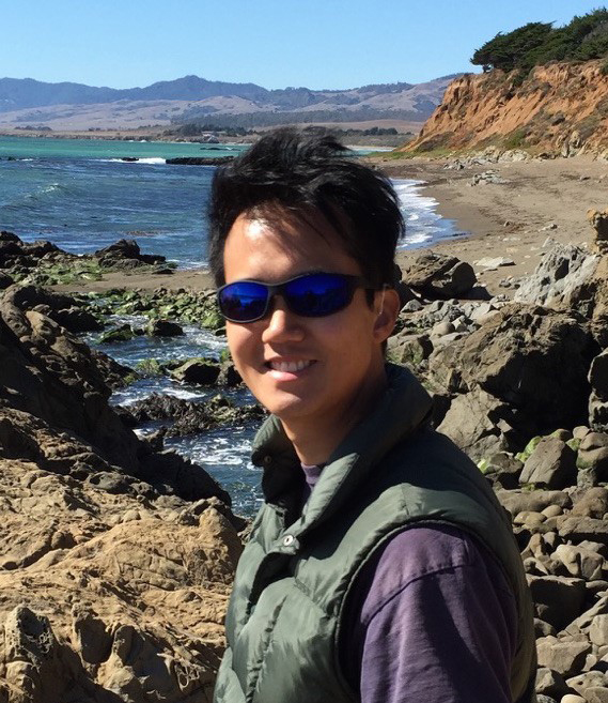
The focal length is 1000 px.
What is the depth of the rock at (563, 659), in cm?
574.2
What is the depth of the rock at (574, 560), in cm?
723.4
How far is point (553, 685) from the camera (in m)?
5.238
